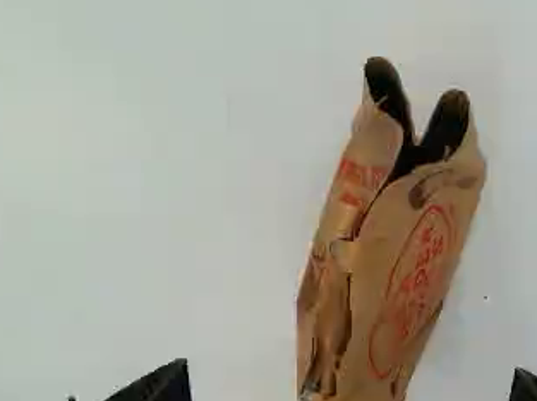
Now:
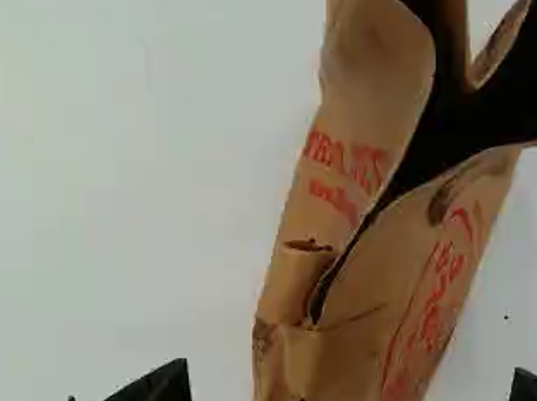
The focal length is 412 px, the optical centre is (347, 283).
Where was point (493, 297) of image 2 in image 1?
[475, 281]
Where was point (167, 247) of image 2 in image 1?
[232, 242]
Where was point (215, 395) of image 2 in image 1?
[261, 357]
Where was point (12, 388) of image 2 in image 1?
[104, 351]
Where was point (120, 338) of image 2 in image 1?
[192, 311]
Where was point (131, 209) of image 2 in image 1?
[208, 214]
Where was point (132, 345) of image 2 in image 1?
[201, 317]
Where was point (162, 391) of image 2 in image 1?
on the gripper
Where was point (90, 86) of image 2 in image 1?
[186, 126]
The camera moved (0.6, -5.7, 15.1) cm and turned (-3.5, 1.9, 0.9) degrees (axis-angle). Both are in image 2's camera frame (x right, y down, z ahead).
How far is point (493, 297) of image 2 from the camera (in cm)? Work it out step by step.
In image 1: (475, 281)
Lens distortion: small
With the camera's turn undone = (475, 281) rotated by (3.5, -1.9, -0.9) degrees = (460, 254)
Disparity in y = 254 - 297 = -43 px
Pixels from centre = 254 - 283 = -29 px
Depth = (focal length · move down - pixels from centre · move ahead) / disparity = (412 · (-5.7) - (-29) · 15.1) / (-43) = (-2348.4 - (-437.9)) / (-43) = -1910.5 / (-43) = 44.4 cm
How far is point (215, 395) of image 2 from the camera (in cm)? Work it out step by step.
In image 1: (261, 357)
Lens distortion: small
With the camera's turn undone = (261, 357) rotated by (3.5, -1.9, -0.9) degrees = (248, 333)
Disparity in y = 333 - 395 = -62 px
Pixels from centre = 333 - 283 = 50 px
Depth = (focal length · move down - pixels from centre · move ahead) / disparity = (412 · (-5.7) - 50 · 15.1) / (-62) = (-2348.4 - 755) / (-62) = -3103.4 / (-62) = 50.1 cm
